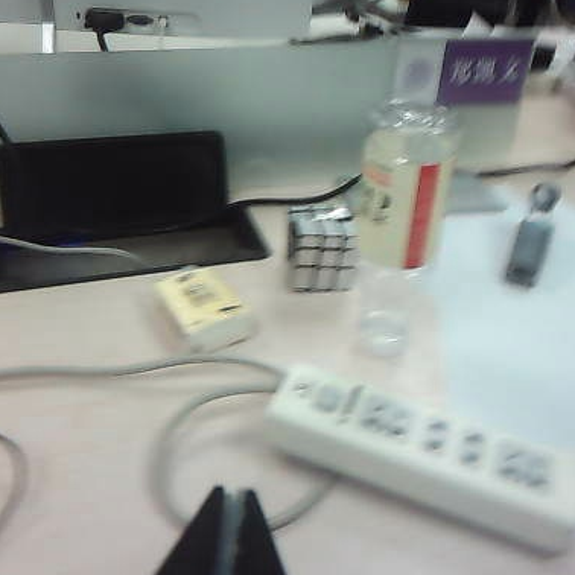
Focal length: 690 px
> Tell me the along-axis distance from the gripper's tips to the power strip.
About 24.4 centimetres along the axis.
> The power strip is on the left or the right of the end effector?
Going by the photo, right.
